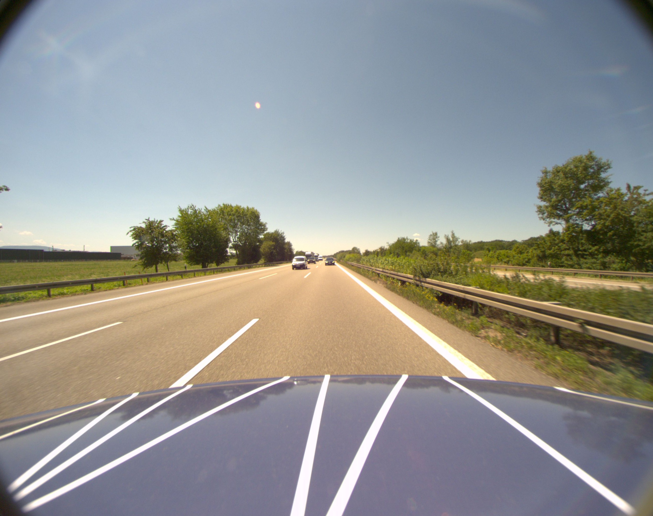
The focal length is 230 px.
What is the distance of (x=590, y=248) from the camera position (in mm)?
21747

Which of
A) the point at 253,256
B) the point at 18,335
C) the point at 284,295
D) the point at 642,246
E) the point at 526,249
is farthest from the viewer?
the point at 253,256

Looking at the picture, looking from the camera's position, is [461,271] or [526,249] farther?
[526,249]

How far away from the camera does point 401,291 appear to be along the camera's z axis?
10.3 meters

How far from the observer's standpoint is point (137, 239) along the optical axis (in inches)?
992

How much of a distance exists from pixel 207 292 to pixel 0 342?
6.99 meters

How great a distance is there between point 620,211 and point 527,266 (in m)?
11.1

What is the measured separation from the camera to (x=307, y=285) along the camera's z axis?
1370cm

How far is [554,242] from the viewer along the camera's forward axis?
84.7ft

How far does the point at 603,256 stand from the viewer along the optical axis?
21.1 m

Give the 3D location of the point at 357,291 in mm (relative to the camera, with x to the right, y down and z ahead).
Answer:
(1377, 1442, 10802)

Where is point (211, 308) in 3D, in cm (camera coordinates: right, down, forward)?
(-404, 167, 795)

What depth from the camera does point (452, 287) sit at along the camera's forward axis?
21.5ft

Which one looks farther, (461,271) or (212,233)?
(212,233)

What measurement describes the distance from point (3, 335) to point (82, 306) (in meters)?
4.01

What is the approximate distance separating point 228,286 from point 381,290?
9.14 metres

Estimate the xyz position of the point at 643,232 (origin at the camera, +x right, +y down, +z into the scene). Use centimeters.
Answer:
(2599, -227, 1888)

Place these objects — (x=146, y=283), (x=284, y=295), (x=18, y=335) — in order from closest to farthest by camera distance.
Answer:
1. (x=18, y=335)
2. (x=284, y=295)
3. (x=146, y=283)

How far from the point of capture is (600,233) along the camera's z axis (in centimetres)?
2140

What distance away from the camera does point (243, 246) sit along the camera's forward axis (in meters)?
50.2

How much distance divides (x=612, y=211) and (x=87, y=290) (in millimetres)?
40373

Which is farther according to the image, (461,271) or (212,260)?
(212,260)

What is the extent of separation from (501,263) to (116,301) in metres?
43.4
